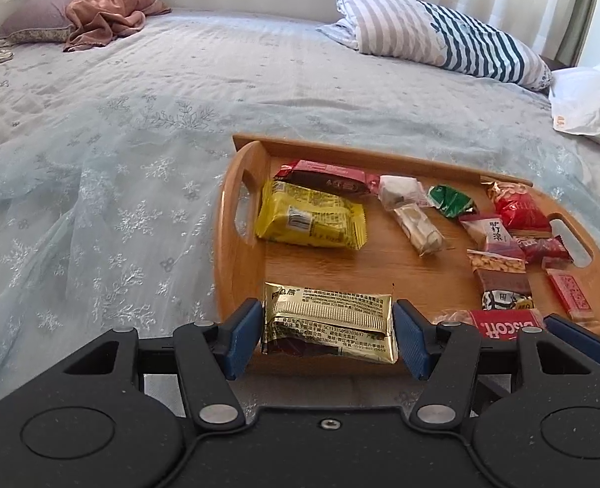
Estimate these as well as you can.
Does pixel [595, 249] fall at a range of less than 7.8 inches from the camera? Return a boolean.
False
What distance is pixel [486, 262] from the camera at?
Approximately 27.0 centimetres.
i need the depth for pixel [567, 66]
Approximately 137.6 centimetres.
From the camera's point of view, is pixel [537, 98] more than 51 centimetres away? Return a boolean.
True
